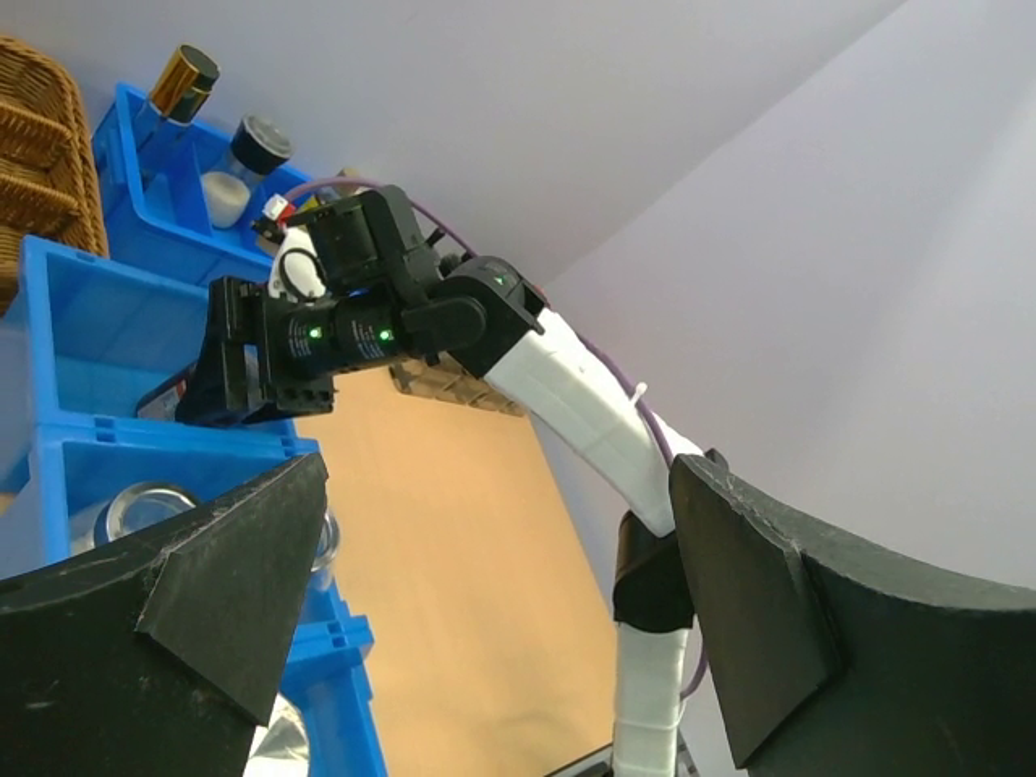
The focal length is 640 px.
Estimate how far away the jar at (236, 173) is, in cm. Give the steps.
Physical span ≈ 12.3 cm
Edges: (208, 209), (275, 126)
Span in pixels = sqrt((275 - 208)^2 + (209 - 126)^2) = 107 px
Depth = focal length * physical span / span in pixels = 640 * 12.3 / 107 = 73.6 cm
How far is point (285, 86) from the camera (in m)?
0.72
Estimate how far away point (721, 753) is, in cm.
85.2
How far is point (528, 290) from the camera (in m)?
0.46
